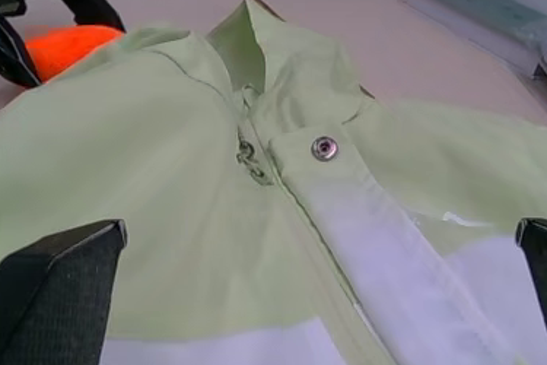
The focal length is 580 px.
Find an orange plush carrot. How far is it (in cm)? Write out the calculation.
Location: (56, 50)
Edges: (34, 62), (106, 26)
Size in pixels = sqrt((106 - 34)^2 + (62 - 26)^2) = 80 px
True size: about 4.7 cm
Depth = focal length * true size / size in pixels = 580 * 4.7 / 80 = 34.1 cm
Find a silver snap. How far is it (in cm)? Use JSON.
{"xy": [326, 148], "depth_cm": 34.2}
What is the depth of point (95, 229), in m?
0.094
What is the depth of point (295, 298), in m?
0.236
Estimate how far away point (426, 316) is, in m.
0.240
